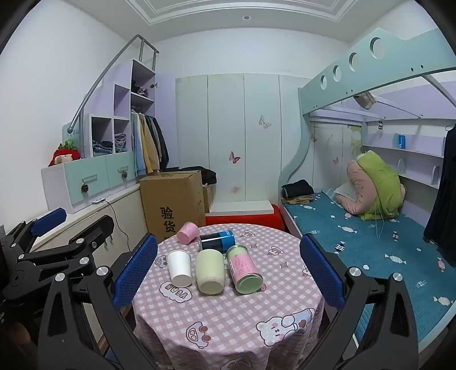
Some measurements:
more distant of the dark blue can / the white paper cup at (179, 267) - The dark blue can
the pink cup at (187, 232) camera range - 608 mm
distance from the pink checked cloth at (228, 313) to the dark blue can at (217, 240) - 252 mm
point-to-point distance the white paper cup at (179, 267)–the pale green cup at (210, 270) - 87 mm
